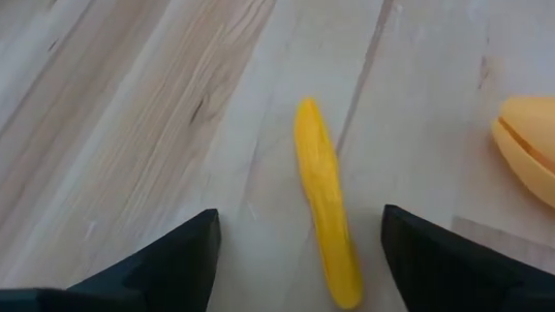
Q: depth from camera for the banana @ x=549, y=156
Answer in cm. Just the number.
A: 10.2
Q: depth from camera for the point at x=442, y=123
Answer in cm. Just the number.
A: 11.7
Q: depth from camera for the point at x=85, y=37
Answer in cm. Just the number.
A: 13.2
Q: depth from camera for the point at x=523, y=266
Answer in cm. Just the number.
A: 6.7
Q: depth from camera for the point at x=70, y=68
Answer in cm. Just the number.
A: 12.7
